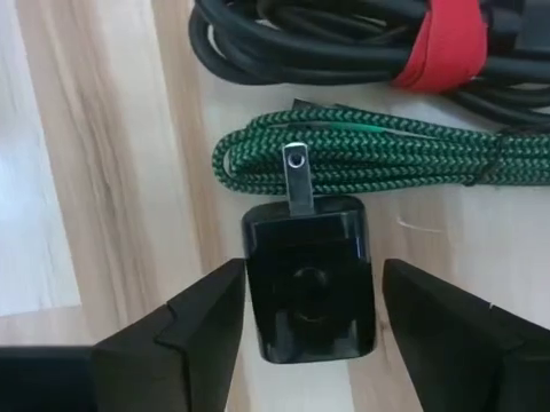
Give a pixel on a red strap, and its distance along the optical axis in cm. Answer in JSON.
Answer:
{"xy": [440, 36], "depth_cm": 8.7}

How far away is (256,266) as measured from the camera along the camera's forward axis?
0.311 ft

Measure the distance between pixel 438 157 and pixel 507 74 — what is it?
0.087 ft

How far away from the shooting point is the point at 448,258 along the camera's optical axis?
120 mm

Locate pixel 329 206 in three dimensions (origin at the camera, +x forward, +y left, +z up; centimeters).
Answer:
(9.7, -1.4, 0.0)

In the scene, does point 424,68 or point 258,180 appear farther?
point 258,180

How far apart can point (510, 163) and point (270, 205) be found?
7.0cm

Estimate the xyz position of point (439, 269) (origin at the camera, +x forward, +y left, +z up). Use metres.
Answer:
(0.121, -0.054, -0.021)

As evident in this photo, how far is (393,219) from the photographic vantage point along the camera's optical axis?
0.393ft

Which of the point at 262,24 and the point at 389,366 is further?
the point at 389,366

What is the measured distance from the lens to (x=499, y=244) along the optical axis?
0.390ft

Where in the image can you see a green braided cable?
(429,161)

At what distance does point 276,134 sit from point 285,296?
0.047 meters

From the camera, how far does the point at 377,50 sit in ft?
0.294

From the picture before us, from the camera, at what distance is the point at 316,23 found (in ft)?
0.307

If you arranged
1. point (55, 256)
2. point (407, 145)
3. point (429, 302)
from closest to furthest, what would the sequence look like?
point (429, 302) → point (407, 145) → point (55, 256)

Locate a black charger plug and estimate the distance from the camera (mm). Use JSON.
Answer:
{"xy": [308, 275], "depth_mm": 94}

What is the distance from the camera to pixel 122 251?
0.412 ft

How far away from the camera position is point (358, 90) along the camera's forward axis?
11.6cm

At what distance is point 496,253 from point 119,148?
0.417 feet
